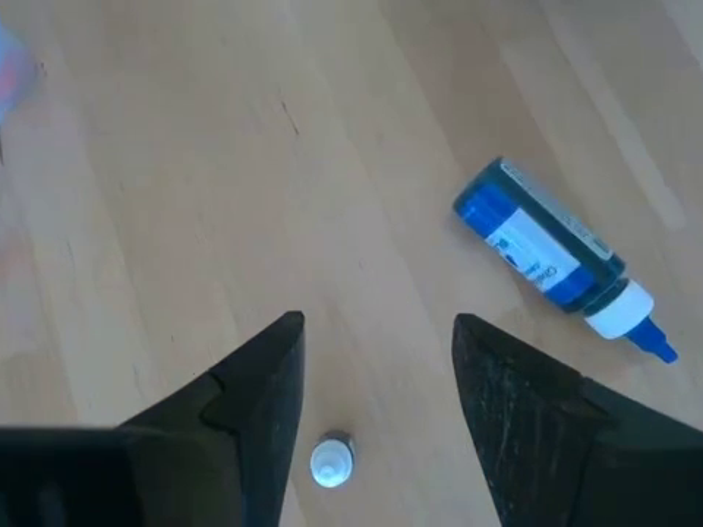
<question>If you cut the photo vertically between the white cap at (333, 460) and the blue-labelled bottle at (538, 236), would the blue-labelled bottle at (538, 236) be on the right-hand piece?</question>
<answer>yes</answer>
<question>If the robot must leave behind whichever item appears nearer the bottom of the photo, which of the blue-labelled bottle at (538, 236) or the white cap at (333, 460) does it take?</question>
<answer>the blue-labelled bottle</answer>
<question>Using pixel coordinates with the origin at the top-left corner, does the white cap at (333, 460) have a larger x value than the blue-labelled bottle at (538, 236)?</question>
<answer>no</answer>
